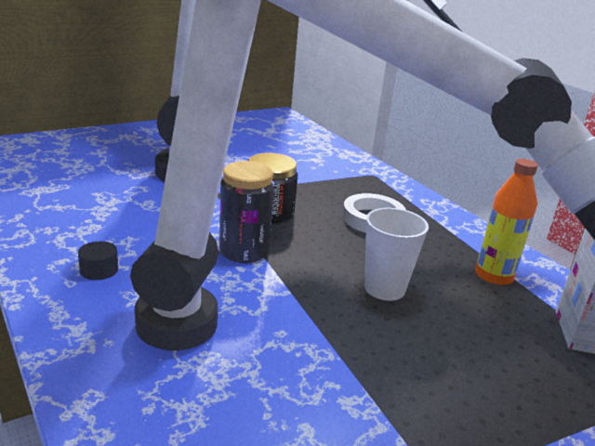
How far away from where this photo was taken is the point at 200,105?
0.567 metres

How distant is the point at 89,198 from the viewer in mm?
1016

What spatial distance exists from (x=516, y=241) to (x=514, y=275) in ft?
0.216

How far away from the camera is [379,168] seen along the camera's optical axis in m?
1.250

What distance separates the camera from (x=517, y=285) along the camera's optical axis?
0.888 meters

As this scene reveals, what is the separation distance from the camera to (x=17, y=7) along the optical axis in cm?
114.1

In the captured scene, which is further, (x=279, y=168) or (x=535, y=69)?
(x=279, y=168)

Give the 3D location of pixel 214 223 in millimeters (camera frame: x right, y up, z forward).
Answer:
(-136, -1, 977)

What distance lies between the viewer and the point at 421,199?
113.2 cm

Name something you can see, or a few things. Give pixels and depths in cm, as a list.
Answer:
- cup (391, 251): 77.7 cm
- cap (98, 260): 79.3 cm

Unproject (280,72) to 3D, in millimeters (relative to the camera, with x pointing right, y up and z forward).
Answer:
(-44, 382, 1517)

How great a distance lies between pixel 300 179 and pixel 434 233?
0.955 feet

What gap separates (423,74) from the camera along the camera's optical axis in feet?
1.911

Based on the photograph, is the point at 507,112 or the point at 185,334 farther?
the point at 185,334

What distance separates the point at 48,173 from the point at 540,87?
859mm

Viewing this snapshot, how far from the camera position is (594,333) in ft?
2.447

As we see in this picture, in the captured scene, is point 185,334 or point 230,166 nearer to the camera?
point 185,334

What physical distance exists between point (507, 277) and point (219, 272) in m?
0.423
